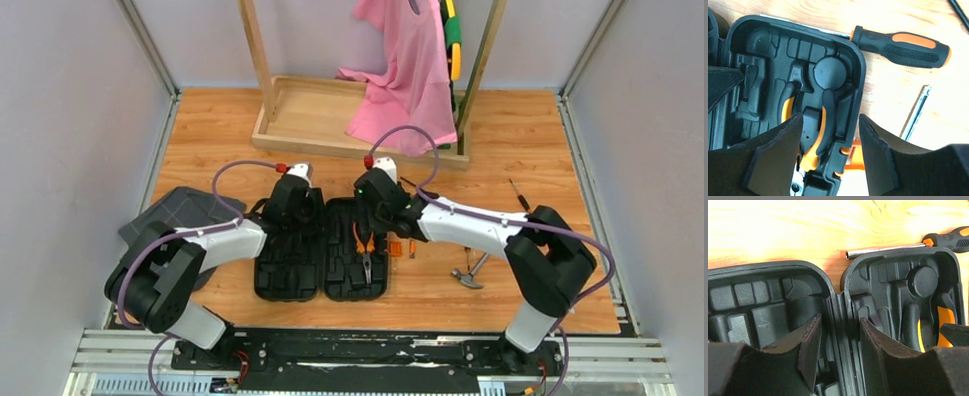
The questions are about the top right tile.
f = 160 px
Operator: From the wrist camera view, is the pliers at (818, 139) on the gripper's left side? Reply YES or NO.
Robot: YES
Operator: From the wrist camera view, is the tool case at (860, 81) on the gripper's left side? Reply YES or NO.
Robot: NO
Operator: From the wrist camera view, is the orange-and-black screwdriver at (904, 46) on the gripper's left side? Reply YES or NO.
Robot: NO
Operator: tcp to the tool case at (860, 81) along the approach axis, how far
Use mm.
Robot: 29mm in the pointing direction.
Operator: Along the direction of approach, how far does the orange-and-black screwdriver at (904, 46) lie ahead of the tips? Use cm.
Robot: Looks like 5cm.
